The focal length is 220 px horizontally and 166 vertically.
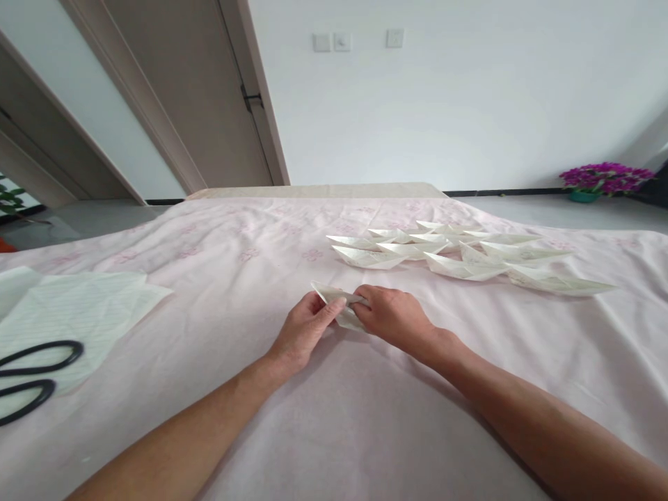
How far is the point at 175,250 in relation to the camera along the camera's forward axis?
0.55 m

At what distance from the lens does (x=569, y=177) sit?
5.505ft

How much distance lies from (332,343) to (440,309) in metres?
0.19

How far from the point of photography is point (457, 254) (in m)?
0.48

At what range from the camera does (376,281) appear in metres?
0.42

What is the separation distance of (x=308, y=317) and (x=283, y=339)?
0.04 metres

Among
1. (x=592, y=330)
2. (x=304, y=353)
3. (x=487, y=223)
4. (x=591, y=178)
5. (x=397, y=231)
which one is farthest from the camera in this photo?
(x=591, y=178)

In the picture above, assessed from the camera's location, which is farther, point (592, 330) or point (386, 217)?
point (386, 217)

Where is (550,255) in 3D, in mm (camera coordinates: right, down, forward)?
(432, 14, 414)

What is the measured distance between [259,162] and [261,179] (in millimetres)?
181

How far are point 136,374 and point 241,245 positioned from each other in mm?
343

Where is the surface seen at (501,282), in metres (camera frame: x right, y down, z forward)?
(0.322, 0.080, 0.404)

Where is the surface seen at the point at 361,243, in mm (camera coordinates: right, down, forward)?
(62, -22, 475)

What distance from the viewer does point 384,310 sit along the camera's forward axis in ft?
0.87

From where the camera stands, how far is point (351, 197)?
2.617ft

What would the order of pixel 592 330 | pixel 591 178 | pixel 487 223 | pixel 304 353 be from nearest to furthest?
pixel 304 353, pixel 592 330, pixel 487 223, pixel 591 178

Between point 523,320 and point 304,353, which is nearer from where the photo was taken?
point 304,353

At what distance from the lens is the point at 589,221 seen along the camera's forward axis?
5.960ft

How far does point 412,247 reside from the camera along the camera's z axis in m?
0.45

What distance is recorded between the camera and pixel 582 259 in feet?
1.45

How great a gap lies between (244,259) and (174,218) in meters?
0.36

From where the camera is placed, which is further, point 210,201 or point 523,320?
point 210,201

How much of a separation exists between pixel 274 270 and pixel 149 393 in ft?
0.90
